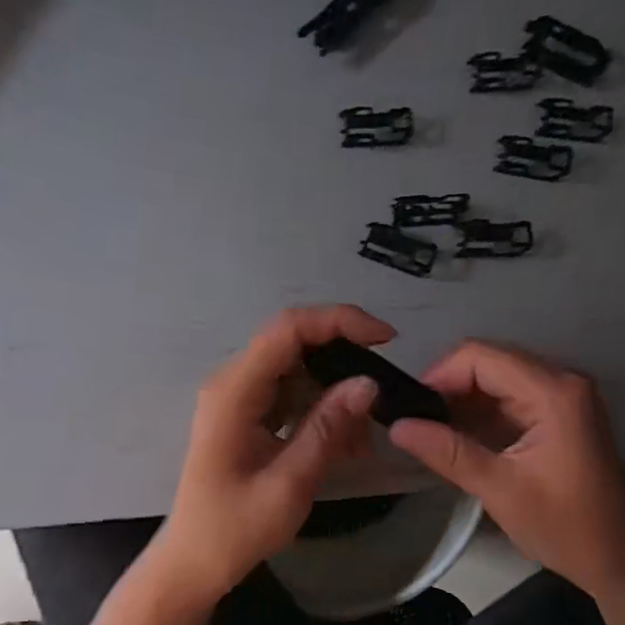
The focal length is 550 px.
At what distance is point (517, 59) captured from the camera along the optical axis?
1.053 feet

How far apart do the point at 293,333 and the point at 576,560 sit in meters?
0.139

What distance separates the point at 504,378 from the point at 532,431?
23 mm

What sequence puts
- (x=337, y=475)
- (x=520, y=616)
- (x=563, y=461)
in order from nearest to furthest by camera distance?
(x=563, y=461) → (x=337, y=475) → (x=520, y=616)

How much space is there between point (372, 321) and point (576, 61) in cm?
22.0

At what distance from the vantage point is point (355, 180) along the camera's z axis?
388 mm

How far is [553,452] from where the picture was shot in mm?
210

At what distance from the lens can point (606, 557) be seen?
8.27 inches

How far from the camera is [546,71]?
32.0 cm

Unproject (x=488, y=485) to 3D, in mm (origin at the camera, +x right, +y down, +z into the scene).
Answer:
(71, 69, 223)

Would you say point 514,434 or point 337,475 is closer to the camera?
point 514,434

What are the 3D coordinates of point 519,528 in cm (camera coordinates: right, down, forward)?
(8.2, 8.5, 21.8)

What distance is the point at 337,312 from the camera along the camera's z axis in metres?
0.218

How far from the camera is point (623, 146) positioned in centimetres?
31.9

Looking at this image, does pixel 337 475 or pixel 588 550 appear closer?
pixel 588 550

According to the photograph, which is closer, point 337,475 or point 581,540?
point 581,540

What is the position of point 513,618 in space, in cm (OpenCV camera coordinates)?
(15.0, 22.9, 41.5)

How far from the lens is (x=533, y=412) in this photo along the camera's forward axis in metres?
0.214

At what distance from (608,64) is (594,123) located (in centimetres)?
3.7

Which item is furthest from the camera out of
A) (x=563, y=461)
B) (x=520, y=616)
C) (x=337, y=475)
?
(x=520, y=616)

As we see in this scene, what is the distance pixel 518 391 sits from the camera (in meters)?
0.218

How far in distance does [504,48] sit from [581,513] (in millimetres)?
255

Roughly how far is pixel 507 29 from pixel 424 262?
14.7cm
